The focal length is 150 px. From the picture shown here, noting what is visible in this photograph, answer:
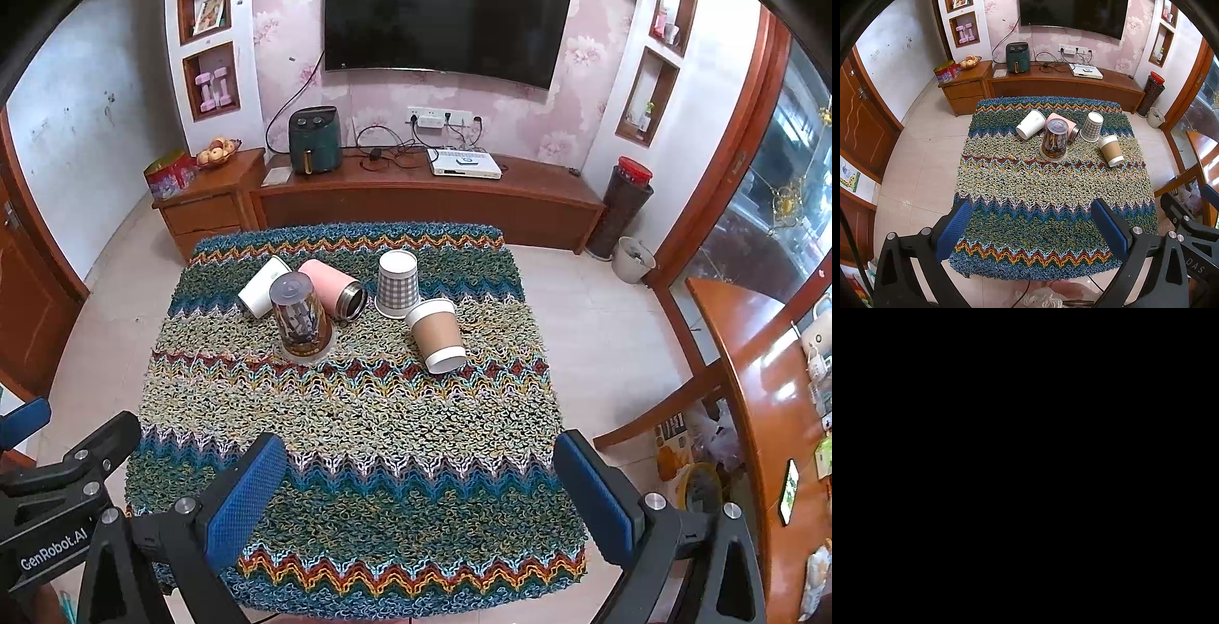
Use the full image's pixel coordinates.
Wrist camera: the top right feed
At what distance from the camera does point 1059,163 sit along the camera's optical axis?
423mm

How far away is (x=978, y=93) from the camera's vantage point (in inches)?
48.05

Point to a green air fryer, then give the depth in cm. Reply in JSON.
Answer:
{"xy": [1018, 57], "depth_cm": 107.7}

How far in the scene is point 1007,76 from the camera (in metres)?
1.22

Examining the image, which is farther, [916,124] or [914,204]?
[916,124]

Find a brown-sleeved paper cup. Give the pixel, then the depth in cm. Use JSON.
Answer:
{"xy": [1111, 150], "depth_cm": 38.4}

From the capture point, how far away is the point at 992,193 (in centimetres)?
39.1

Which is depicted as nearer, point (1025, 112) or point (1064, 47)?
point (1025, 112)

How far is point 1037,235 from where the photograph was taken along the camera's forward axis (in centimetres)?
33.4

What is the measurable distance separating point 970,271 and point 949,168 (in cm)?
106.5

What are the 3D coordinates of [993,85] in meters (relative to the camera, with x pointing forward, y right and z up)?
(1.261, -0.354, 0.708)

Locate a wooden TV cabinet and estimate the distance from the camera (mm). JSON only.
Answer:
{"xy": [1053, 82], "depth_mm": 1224}

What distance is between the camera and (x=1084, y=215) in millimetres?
352

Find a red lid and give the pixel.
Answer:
[1157, 77]

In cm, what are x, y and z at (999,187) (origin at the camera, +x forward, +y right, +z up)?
(39.8, -8.6, -8.2)

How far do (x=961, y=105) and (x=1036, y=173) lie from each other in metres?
1.33

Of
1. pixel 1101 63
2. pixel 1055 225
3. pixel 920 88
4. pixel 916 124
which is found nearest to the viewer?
pixel 1055 225

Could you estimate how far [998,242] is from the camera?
325 mm

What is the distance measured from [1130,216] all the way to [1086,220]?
0.15 m

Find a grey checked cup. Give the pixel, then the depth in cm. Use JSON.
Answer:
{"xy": [1092, 126], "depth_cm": 41.4}

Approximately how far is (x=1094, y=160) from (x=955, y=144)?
1.27 meters

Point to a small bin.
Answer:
[1155, 117]

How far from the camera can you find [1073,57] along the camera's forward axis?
50.74 inches
